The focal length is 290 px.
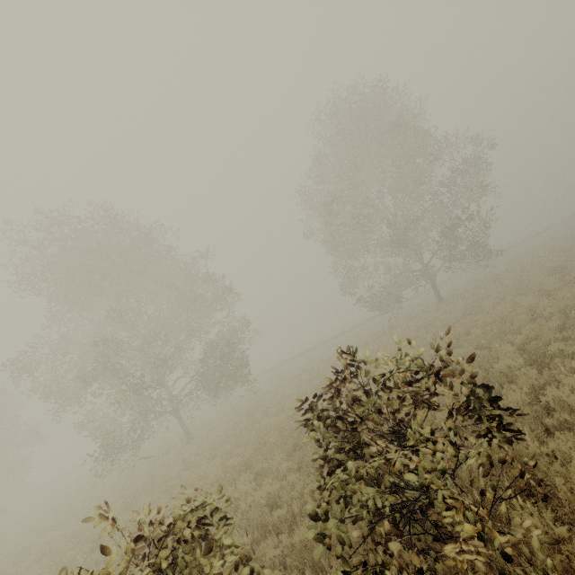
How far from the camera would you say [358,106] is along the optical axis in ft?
66.4

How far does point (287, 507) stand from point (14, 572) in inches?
505

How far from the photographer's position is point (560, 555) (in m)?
2.93

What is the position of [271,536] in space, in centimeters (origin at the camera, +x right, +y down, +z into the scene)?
(-32, 503, 580)

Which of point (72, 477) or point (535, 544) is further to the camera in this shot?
point (72, 477)

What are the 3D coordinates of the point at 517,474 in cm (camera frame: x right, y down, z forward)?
(296, 241, 371)

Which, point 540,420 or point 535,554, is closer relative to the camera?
point 535,554

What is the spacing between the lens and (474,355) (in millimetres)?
3078

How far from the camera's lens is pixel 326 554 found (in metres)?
5.19

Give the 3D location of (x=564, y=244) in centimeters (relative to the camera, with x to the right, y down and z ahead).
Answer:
(2165, -333, 2245)

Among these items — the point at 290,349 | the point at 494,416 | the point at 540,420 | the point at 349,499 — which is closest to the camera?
the point at 349,499

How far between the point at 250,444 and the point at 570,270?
55.8 feet

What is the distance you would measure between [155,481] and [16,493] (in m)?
29.3

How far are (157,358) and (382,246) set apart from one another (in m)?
17.8

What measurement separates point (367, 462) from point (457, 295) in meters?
24.0

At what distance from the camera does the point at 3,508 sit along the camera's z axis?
23.3 metres

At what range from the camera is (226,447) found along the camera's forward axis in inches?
517

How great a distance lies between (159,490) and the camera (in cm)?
1263

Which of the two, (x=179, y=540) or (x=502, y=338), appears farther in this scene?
(x=502, y=338)

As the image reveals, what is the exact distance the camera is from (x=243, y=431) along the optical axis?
14.8 metres

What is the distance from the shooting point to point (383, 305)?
2536 centimetres

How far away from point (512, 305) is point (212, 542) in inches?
656

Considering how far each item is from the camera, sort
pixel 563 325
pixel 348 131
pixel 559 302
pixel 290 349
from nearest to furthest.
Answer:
pixel 563 325
pixel 559 302
pixel 348 131
pixel 290 349
